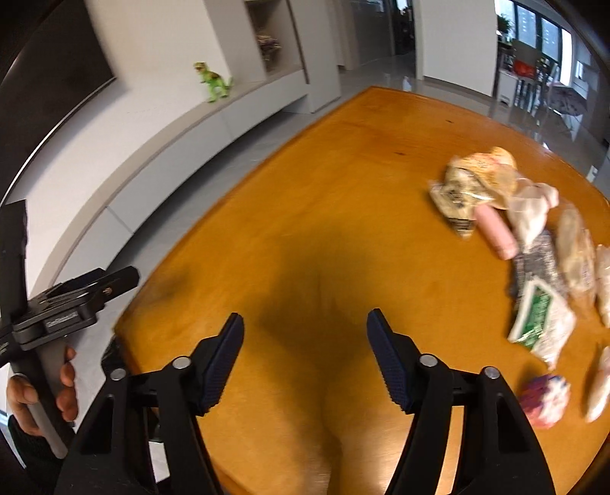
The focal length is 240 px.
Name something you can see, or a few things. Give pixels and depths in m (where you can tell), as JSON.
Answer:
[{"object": "low wall shelf", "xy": [160, 141], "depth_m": 0.775}, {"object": "green-and-white packet", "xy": [541, 320]}, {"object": "purple-white wrapper", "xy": [545, 396]}, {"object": "orange wooden table", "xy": [305, 213], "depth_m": 0.259}, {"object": "green toy dinosaur", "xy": [214, 82], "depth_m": 0.842}]

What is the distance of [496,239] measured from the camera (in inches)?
7.25

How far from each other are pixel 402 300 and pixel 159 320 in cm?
24.9

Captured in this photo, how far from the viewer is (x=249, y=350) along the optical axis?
18.6cm

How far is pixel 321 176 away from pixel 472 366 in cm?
27.0

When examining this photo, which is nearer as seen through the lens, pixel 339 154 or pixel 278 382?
pixel 278 382

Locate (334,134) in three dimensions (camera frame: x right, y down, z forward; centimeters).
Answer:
(4.7, -20.0, 34.9)

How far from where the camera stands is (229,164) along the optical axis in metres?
1.176

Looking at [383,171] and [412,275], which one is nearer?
[412,275]

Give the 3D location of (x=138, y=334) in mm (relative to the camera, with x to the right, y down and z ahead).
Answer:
(-195, 92, 211)

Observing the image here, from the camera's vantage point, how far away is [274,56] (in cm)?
97.0

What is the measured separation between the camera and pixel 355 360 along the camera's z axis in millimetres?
166

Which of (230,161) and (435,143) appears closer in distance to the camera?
(435,143)

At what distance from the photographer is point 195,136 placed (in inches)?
32.63

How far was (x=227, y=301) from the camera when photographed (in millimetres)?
215

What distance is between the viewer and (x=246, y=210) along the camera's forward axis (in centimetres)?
28.1

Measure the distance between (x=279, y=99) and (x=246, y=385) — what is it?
1.332 m

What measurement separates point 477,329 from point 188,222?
3.608ft
